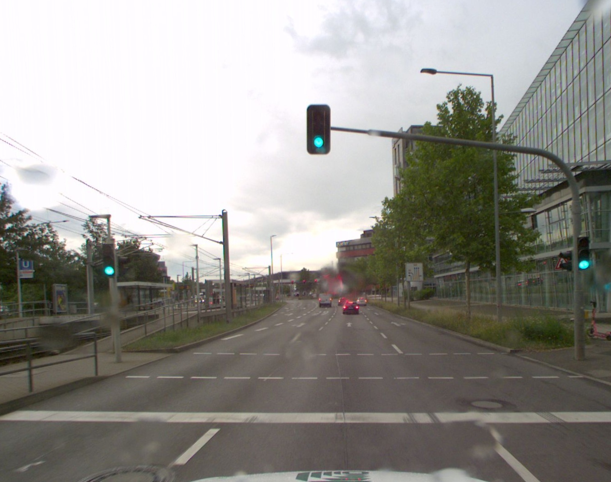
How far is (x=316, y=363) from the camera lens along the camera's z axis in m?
11.2

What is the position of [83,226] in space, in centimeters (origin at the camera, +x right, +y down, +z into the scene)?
(-3242, -172, 6793)

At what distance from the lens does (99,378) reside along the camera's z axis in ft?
28.9

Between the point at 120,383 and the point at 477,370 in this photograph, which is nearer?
the point at 120,383

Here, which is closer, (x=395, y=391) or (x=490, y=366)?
(x=395, y=391)

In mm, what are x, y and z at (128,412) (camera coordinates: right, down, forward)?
(-2496, 2404, 6141)

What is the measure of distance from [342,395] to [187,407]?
8.16 ft

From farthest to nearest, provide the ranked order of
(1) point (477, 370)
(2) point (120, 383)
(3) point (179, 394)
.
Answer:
(1) point (477, 370) → (2) point (120, 383) → (3) point (179, 394)

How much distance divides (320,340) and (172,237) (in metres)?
16.3

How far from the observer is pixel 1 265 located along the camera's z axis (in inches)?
1669

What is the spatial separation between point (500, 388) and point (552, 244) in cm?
2991

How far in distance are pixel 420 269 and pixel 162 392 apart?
37247mm

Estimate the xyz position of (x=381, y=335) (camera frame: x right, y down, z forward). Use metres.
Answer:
(3.45, 4.24, 19.51)

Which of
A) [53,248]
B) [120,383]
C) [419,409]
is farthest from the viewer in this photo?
[53,248]

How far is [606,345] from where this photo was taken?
12082mm

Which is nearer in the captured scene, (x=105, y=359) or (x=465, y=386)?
(x=465, y=386)

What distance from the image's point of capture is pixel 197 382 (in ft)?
28.0

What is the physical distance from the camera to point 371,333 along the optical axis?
2094 cm

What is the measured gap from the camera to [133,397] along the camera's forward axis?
7205 millimetres

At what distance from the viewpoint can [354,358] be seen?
11986mm

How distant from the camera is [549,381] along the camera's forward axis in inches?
319

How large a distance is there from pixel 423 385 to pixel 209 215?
2338cm

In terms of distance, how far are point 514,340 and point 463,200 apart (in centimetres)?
886
